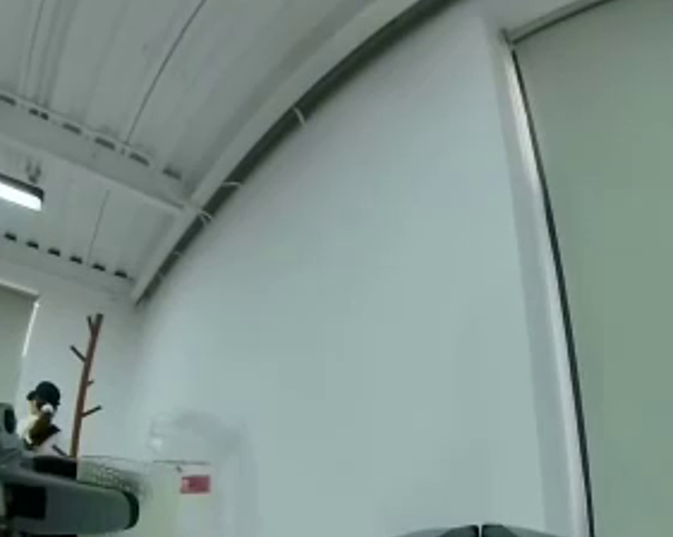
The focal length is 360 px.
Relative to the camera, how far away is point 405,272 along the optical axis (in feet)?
2.969

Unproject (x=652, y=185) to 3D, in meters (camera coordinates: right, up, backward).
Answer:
(0.684, 0.235, -0.626)

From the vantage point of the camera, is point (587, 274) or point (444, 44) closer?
point (587, 274)

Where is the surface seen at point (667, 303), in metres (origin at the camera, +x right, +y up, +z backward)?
(0.628, -0.038, -0.509)

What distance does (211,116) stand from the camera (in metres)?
2.288

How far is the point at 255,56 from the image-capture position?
191.9 centimetres

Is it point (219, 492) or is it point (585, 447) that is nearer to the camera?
point (585, 447)

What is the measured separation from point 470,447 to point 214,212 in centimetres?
254.1

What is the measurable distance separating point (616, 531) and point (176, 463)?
1.330 meters

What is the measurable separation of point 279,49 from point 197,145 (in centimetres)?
90.5

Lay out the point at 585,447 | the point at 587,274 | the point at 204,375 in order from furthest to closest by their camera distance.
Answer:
the point at 204,375 → the point at 587,274 → the point at 585,447

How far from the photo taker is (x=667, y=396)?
440 mm

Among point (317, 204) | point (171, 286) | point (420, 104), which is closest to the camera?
point (420, 104)

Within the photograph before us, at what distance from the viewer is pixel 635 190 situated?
0.655m

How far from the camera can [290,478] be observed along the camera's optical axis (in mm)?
984

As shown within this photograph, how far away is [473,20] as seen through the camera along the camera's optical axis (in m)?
1.206

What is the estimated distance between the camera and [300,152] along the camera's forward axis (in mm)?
1833

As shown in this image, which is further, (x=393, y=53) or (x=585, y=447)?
(x=393, y=53)

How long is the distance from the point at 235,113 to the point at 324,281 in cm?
153.1

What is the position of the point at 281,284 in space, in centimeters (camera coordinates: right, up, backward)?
(-20.4, -5.5, -142.9)

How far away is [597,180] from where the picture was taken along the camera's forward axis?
2.451 feet

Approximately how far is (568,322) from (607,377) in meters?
0.152

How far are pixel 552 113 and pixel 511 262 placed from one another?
0.609 m
